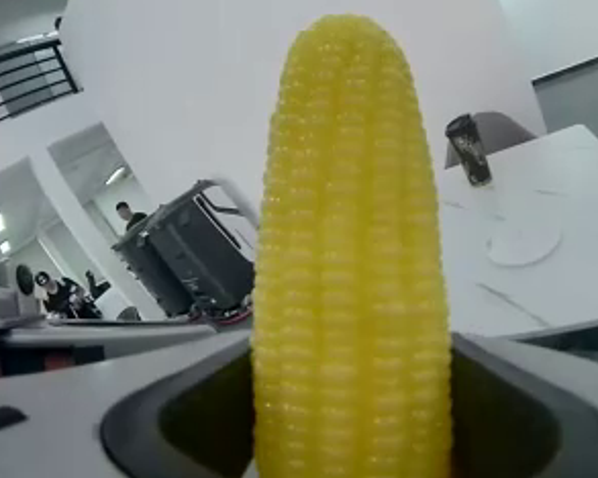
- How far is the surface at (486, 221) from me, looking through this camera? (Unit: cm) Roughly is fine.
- Looks like 62 centimeters.
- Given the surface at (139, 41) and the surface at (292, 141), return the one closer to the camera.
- Pretty sure it's the surface at (292, 141).
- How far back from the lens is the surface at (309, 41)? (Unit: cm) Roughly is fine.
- The camera is 8 centimeters from the surface at (309, 41).
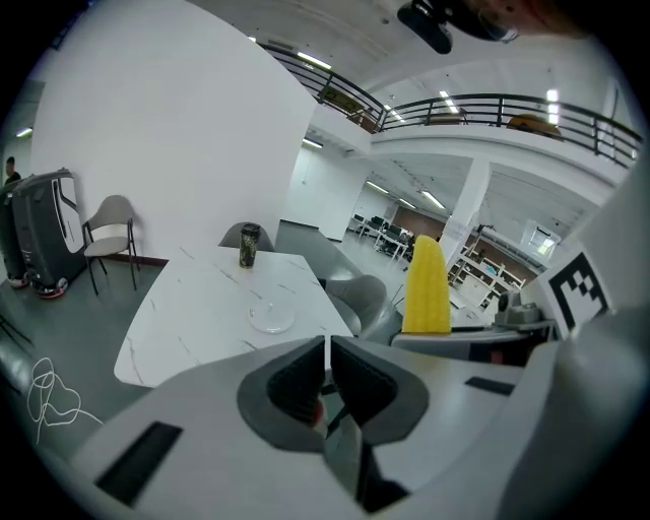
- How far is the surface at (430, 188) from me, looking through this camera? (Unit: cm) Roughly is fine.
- Looks like 385 centimeters.
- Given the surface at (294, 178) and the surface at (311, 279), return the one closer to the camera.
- Pretty sure it's the surface at (311, 279).
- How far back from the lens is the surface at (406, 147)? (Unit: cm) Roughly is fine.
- The camera is 216 centimeters from the surface at (406, 147).
